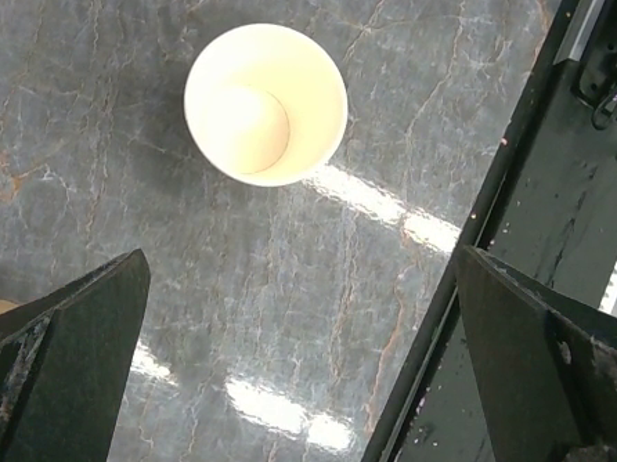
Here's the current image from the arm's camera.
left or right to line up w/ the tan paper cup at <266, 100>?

left

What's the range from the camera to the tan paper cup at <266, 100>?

0.381 metres

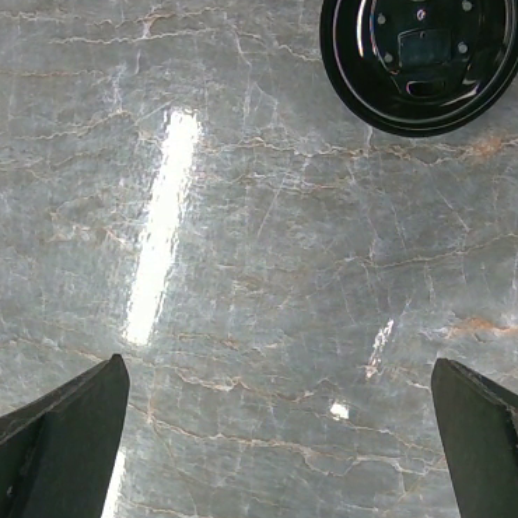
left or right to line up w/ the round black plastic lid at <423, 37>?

right

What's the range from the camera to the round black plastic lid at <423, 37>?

0.248 metres

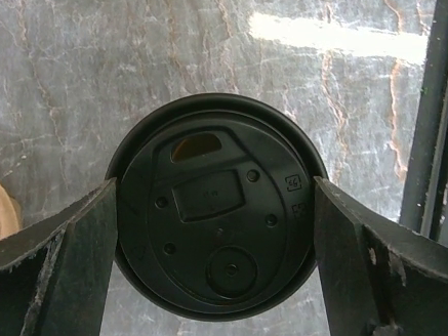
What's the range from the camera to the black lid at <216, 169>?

0.143 metres

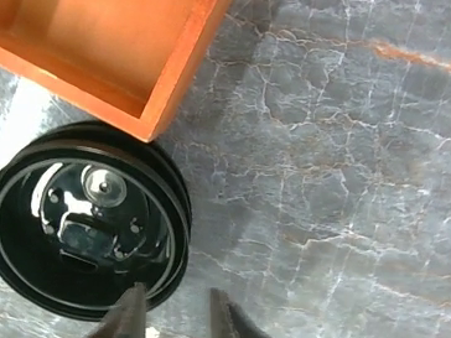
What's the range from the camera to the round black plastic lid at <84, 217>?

0.227 metres

